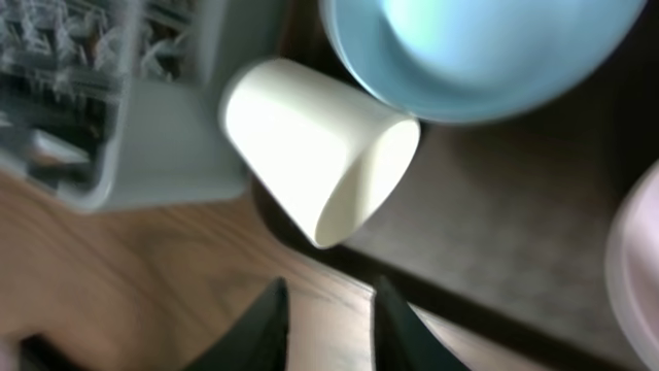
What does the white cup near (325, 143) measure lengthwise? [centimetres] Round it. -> 10
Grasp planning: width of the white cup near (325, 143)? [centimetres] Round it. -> 6
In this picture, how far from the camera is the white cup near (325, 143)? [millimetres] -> 130
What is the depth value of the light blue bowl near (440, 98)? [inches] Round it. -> 7
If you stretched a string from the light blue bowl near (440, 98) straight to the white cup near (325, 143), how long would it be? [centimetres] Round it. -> 7
